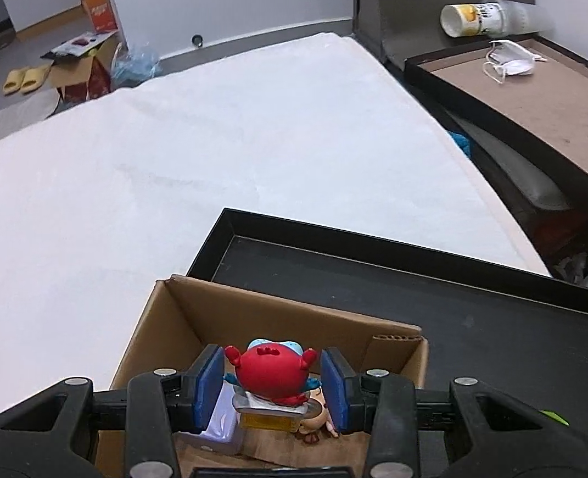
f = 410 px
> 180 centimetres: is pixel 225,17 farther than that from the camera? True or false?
false
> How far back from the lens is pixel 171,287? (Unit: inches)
8.7
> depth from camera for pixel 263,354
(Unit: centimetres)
12.4
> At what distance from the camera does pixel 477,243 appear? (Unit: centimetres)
33.6
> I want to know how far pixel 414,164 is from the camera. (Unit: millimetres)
401
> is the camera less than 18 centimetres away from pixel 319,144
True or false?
false
